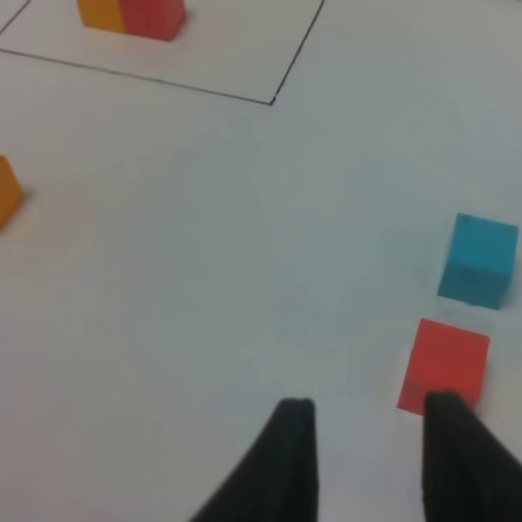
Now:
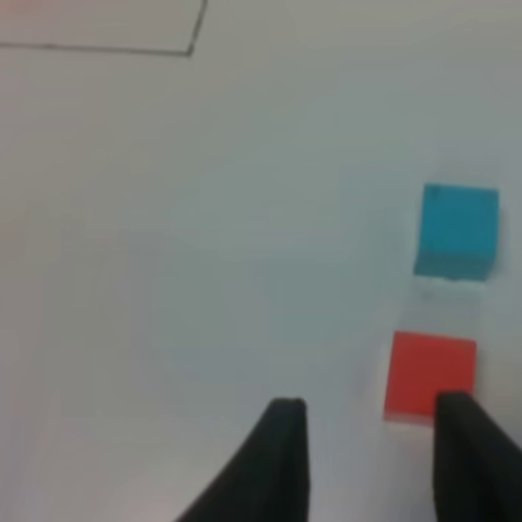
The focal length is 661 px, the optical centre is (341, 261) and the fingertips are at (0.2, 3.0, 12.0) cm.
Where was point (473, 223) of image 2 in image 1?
[495, 248]
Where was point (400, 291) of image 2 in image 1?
[424, 307]
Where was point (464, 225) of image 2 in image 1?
[488, 249]
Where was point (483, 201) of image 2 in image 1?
[505, 233]
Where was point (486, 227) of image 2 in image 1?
[506, 253]
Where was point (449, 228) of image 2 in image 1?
[474, 249]
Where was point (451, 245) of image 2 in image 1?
[475, 262]
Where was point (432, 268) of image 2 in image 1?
[454, 289]
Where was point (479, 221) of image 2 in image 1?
[500, 247]
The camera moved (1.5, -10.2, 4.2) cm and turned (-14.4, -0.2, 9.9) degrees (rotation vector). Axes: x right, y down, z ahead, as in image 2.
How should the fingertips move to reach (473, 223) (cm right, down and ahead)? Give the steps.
Same point in image 1: (495, 248)
Lens distortion: small
With the camera's turn undone = (495, 248) rotated by (14.4, 0.2, -9.9) degrees = (485, 50)
Shift in y = 50 - 223 = -173 px
Pixels from centre = 50 - 261 = -211 px
Depth = (focal length * move down - pixels from centre * move ahead) / shift = (661 * (-10.2) - (-211) * 4.2) / (-173) = (-6742.2 - (-886.2)) / (-173) = -5856 / (-173) = 33.8 cm
Right of the camera = (x - centre x) * depth / focal length = (473 - 341) * 33.8 / 661 = 6.7 cm
Down from the camera = (y - centre y) * depth / focal length = (223 - 261) * 33.8 / 661 = -1.9 cm
From the fingertips = (right, down, depth) - fingertips = (6.7, -1.9, 33.8) - (0.2, 3.0, 12.0) = (6.5, -4.9, 21.8) cm
Between the fingers? no
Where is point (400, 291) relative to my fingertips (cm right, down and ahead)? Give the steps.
Same point in image 1: (424, 307)
Lens distortion: small
With the camera's turn undone = (424, 307) rotated by (14.4, 0.2, -9.9) degrees = (420, 125)
Shift in y = 125 - 291 = -166 px
Pixels from centre = 125 - 261 = -136 px
Depth = (focal length * move down - pixels from centre * move ahead) / shift = (661 * (-10.2) - (-136) * 4.2) / (-166) = (-6742.2 - (-571.2)) / (-166) = -6171 / (-166) = 37.2 cm
Right of the camera = (x - centre x) * depth / focal length = (400 - 341) * 37.2 / 661 = 3.3 cm
Down from the camera = (y - centre y) * depth / focal length = (291 - 261) * 37.2 / 661 = 1.7 cm
From the fingertips = (right, down, depth) - fingertips = (3.3, 1.7, 37.2) - (0.2, 3.0, 12.0) = (3.1, -1.3, 25.2) cm
Between the fingers? no
